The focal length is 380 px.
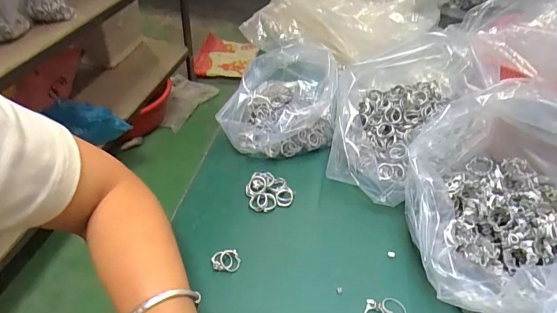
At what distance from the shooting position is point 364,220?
1.405 ft

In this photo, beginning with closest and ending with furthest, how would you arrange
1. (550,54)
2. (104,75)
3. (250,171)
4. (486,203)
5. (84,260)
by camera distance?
(486,203)
(250,171)
(550,54)
(84,260)
(104,75)

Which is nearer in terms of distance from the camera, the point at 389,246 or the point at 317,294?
the point at 317,294

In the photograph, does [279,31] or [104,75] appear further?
[104,75]

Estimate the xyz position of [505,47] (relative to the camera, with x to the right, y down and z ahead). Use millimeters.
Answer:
(322, -155, 539)

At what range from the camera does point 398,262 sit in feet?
1.32

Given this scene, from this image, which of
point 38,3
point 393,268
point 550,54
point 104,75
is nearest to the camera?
point 393,268

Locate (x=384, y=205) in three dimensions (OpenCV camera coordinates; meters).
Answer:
(0.120, 0.056, 0.432)

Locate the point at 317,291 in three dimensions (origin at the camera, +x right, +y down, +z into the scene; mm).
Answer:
(39, 132, 372)

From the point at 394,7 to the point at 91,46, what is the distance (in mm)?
1138

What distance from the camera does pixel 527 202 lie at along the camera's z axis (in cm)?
34.9

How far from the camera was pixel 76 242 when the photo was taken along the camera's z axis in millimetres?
1138

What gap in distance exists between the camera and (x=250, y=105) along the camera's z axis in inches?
19.72

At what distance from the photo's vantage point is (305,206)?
44.4 cm

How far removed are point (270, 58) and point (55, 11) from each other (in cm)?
78.9

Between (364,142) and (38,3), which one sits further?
(38,3)

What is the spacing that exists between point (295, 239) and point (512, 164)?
22.5 centimetres

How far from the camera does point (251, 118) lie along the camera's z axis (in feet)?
1.68

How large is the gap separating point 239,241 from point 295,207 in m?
0.08

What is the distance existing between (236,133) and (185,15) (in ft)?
5.56

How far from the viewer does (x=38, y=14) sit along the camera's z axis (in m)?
0.97

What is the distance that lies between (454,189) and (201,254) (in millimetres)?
267

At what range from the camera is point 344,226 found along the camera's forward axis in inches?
16.69
